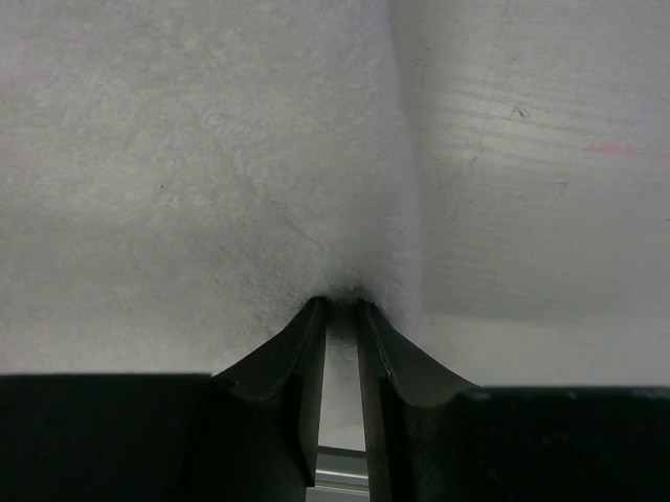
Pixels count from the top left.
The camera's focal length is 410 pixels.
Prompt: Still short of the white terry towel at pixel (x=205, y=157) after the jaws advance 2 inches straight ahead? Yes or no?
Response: No.

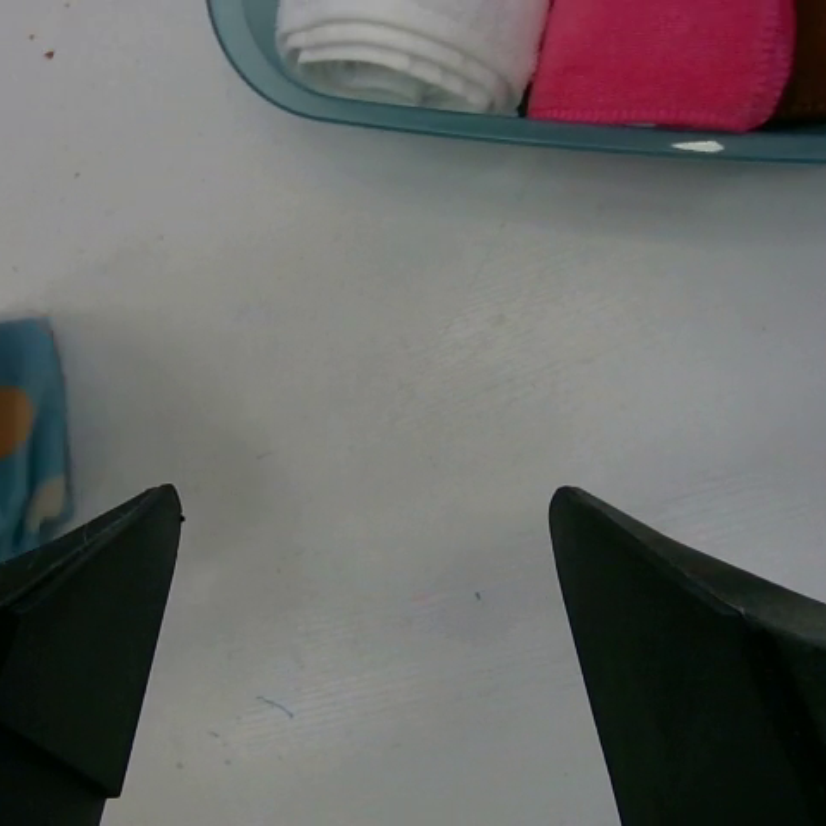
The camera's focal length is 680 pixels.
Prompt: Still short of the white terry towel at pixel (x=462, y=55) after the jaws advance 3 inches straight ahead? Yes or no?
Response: Yes.

